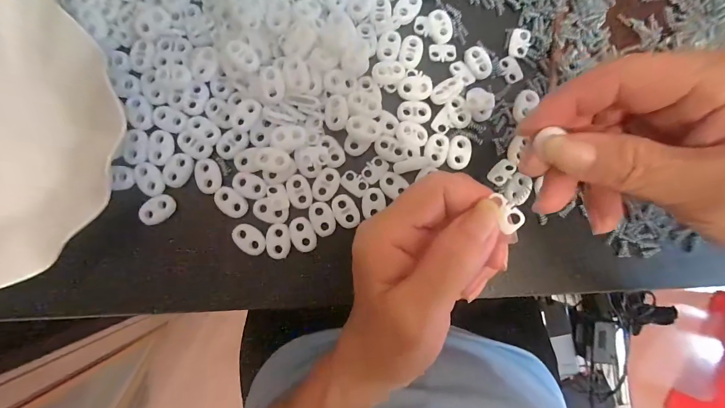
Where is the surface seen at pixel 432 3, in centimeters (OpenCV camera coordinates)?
(4.8, -13.9, 22.4)

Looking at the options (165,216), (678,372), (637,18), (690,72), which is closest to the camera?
(690,72)

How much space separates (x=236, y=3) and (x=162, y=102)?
0.078 m

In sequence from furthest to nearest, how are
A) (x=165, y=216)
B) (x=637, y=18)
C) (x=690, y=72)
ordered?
1. (x=637, y=18)
2. (x=165, y=216)
3. (x=690, y=72)

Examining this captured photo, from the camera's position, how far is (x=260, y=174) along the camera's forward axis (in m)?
0.208

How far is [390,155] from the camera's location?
21.1 cm

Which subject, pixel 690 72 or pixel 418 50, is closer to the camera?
pixel 690 72

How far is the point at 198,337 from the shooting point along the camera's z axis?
1033 millimetres

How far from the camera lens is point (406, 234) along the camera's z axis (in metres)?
0.143

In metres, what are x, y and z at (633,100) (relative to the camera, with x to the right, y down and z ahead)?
(0.110, -0.042, 0.131)

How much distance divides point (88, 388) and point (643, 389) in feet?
4.802

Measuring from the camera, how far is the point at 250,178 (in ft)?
0.676

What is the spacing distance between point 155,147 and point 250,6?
10.6 centimetres

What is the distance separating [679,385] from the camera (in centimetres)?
93.9

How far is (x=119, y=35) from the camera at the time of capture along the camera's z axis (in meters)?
0.207

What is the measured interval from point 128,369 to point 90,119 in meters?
0.760

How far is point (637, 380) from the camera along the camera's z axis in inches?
39.80

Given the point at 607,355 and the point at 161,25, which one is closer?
the point at 161,25

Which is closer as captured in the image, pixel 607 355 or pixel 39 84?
pixel 39 84

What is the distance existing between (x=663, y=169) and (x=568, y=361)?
2.062ft

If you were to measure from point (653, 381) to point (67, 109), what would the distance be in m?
1.465

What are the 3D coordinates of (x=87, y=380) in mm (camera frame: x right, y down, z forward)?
(-523, 337, 615)

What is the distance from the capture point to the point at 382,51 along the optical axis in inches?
8.51
